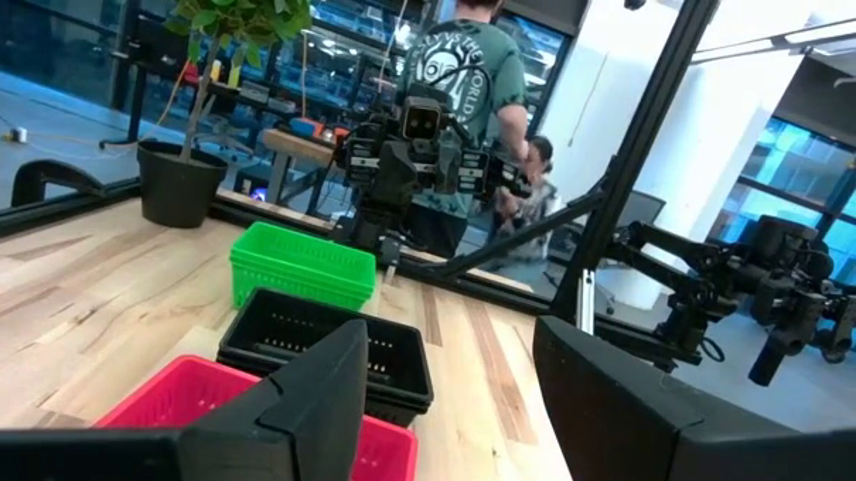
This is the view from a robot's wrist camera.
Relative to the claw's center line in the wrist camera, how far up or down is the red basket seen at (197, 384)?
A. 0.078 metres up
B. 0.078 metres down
B
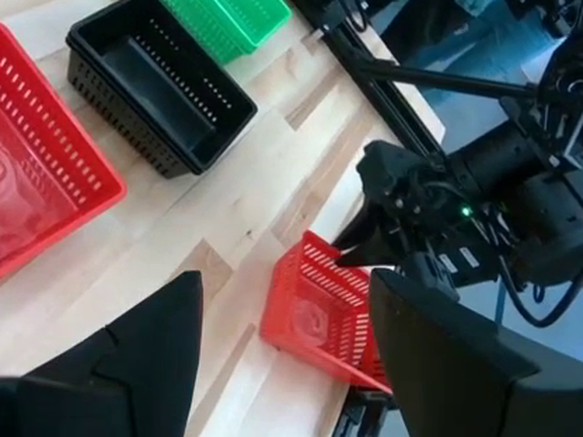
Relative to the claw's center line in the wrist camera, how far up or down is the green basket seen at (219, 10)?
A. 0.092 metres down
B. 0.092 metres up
B
